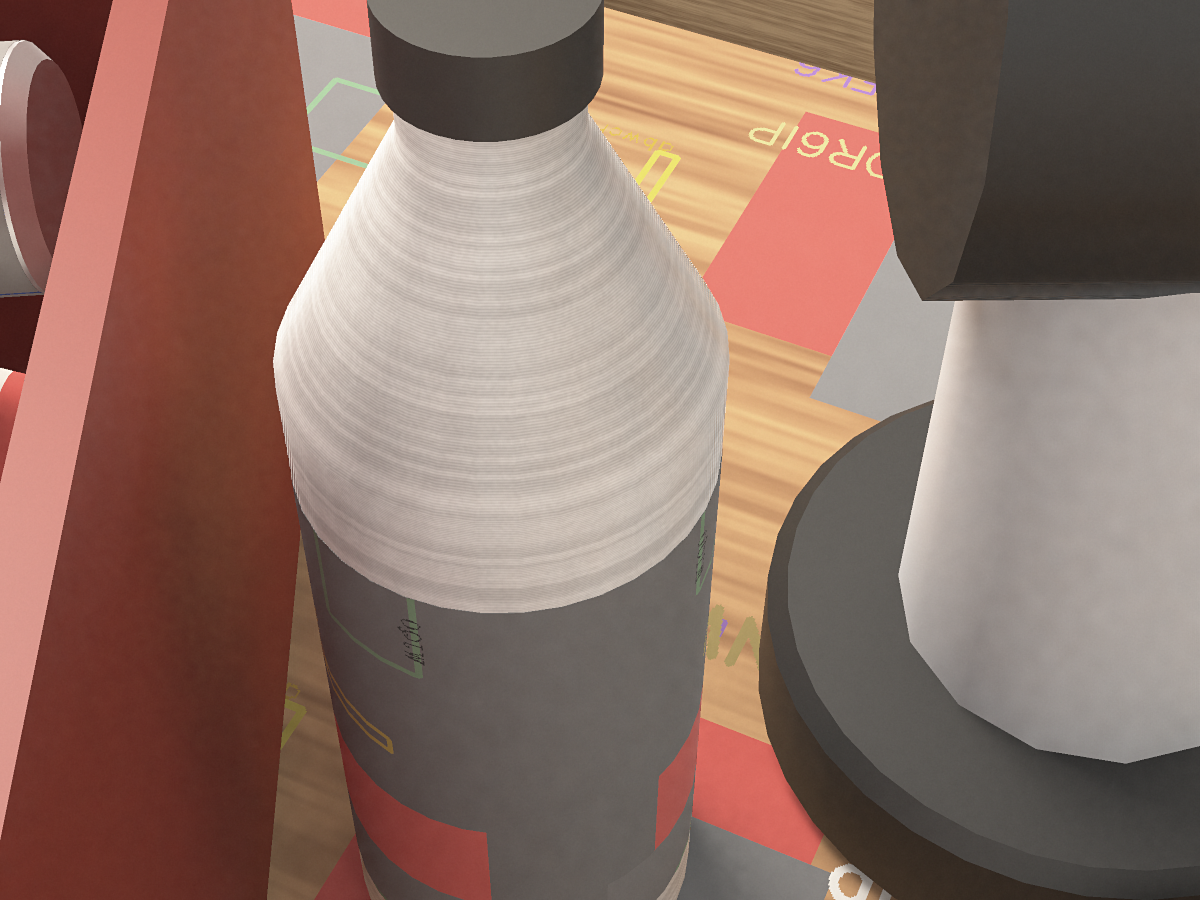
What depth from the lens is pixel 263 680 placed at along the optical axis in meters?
0.385

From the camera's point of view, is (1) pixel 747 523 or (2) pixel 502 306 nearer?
(2) pixel 502 306

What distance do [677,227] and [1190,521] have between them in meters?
0.236

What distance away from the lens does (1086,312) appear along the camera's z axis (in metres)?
0.291

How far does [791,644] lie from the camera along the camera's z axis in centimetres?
38.7

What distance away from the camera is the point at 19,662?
0.708ft

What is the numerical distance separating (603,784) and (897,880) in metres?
0.088

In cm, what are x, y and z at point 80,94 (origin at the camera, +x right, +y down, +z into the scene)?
(-12.7, -8.7, 45.8)

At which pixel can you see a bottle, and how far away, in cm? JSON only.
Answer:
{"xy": [507, 473], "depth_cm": 25.8}

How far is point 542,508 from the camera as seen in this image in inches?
10.26

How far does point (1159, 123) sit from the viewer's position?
0.235 meters

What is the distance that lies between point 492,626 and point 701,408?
0.045 metres

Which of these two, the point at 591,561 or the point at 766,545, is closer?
the point at 591,561

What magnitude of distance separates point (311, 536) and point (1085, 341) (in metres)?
0.125

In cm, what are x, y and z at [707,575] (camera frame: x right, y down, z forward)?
(1.8, 2.1, 30.9)

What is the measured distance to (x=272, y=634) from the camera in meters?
0.398

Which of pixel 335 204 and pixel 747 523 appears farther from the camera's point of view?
pixel 335 204

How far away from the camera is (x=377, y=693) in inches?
12.02
